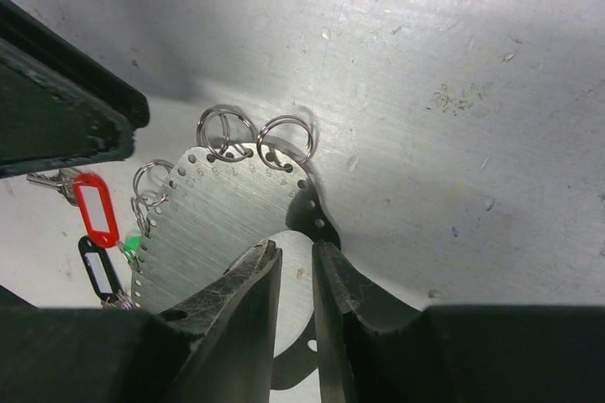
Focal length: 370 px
the red tag located at x=97, y=211 left-right relation to gripper:
left
the red tag located at x=97, y=211 approach depth from the jaw tips (meters):
0.05
